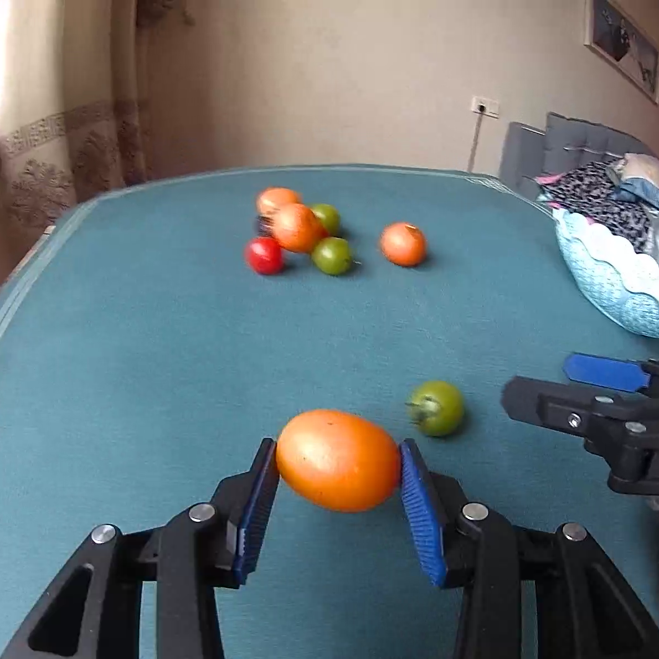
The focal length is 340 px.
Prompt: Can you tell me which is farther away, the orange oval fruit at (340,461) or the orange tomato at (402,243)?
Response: The orange tomato

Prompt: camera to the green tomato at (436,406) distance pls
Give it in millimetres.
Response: About 160 mm

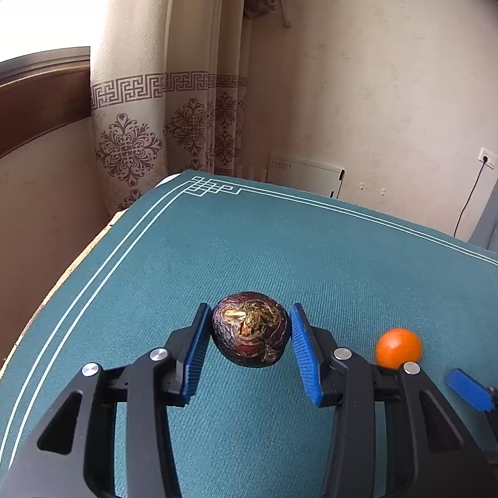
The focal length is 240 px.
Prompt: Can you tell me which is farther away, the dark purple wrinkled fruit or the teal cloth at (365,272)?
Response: The teal cloth

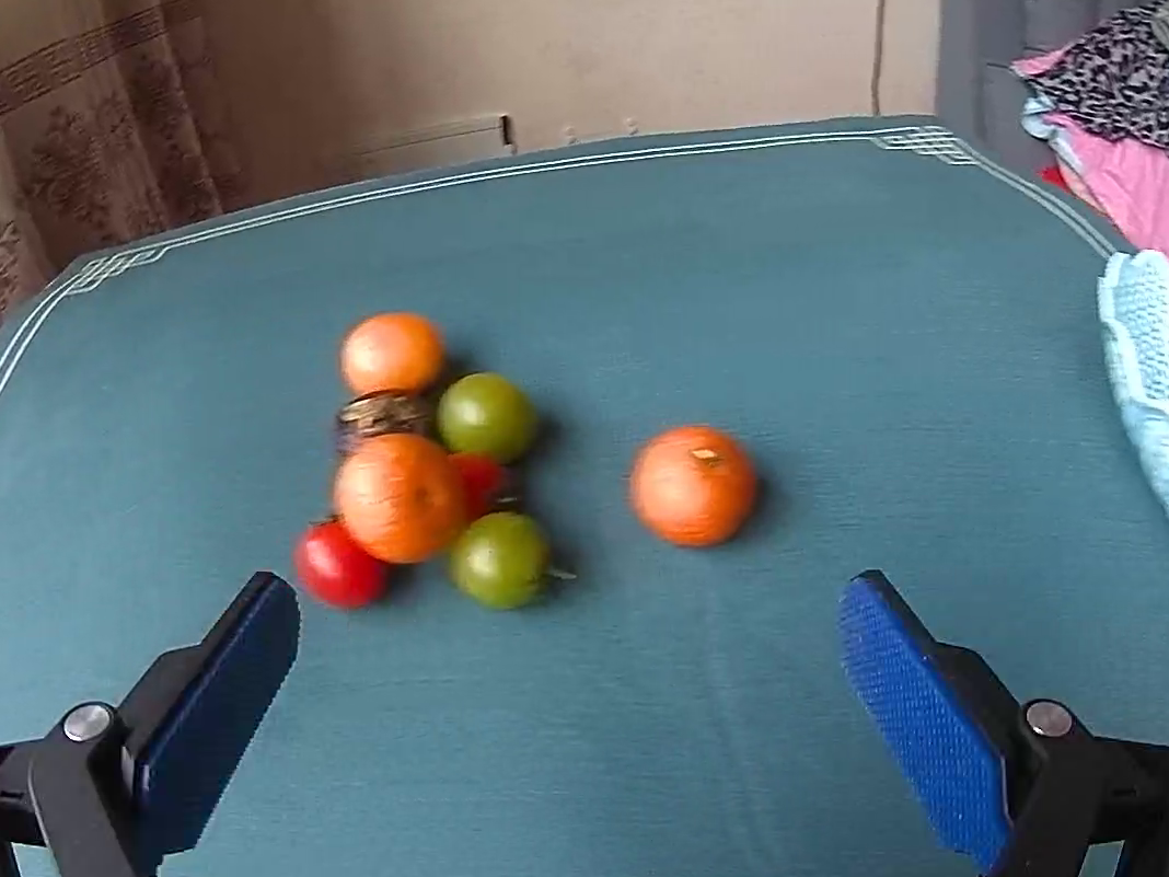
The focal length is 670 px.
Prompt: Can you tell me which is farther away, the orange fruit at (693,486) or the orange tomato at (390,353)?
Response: The orange tomato

